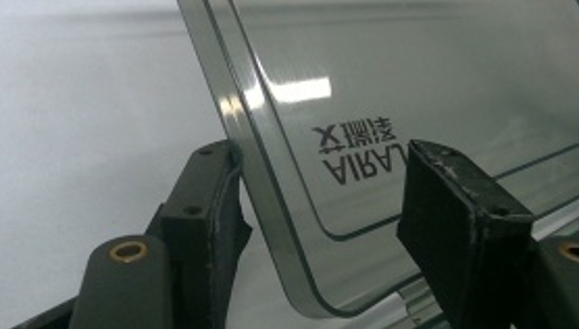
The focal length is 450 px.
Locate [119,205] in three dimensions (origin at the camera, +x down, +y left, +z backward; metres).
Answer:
(0.011, 0.044, -0.115)

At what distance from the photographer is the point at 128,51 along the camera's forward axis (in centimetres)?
14.8

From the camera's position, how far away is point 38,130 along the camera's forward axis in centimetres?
12.0

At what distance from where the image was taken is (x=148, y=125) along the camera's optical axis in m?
0.133

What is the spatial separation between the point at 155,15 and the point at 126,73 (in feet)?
0.107

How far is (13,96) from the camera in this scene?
0.403 ft

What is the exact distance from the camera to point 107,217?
0.369 feet

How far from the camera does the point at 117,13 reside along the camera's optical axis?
0.512 ft

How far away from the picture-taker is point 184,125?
0.453ft

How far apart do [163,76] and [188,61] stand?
0.012 meters

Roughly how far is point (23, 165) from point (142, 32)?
0.065 metres

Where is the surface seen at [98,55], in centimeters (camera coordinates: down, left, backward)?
(-3.5, 6.1, -14.2)

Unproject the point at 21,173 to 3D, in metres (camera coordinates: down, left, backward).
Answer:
(0.002, 0.068, -0.111)

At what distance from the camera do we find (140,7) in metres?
0.162

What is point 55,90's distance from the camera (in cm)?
12.9

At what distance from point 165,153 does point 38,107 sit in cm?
3.7

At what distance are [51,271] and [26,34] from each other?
79 mm
